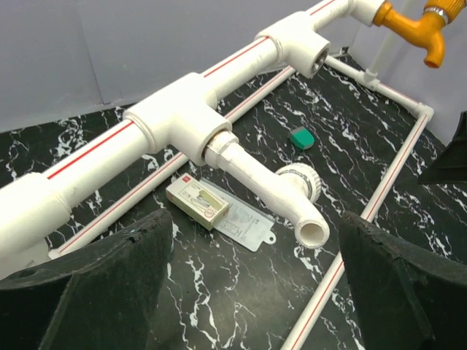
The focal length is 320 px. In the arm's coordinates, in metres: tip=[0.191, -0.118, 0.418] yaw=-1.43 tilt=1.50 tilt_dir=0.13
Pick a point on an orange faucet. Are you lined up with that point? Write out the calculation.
Orange faucet: pixel (420, 32)
Going straight down, the gripper lands at: (212, 343)
Error right in the image ≈ 0.198 m
Error up in the image ≈ 0.275 m
Image right, in the arm's axes = (cos(yaw), sin(yaw)) = (cos(-1.43), sin(-1.43)) = (0.140, -0.990)
Image up, in the arm's axes = (-sin(yaw), cos(yaw)) = (0.990, 0.140)
Move = error right × image right + error up × image up = 0.198 × (0.140, -0.990) + 0.275 × (0.990, 0.140) = (0.300, -0.158) m
Goal = tip + move = (0.191, -0.118) + (0.300, -0.158) = (0.491, -0.276) m
Length of the move = √(0.300² + (-0.158)²) = 0.339 m
Lined up (within 0.02 m)? 0.339 ≥ 0.02, so no
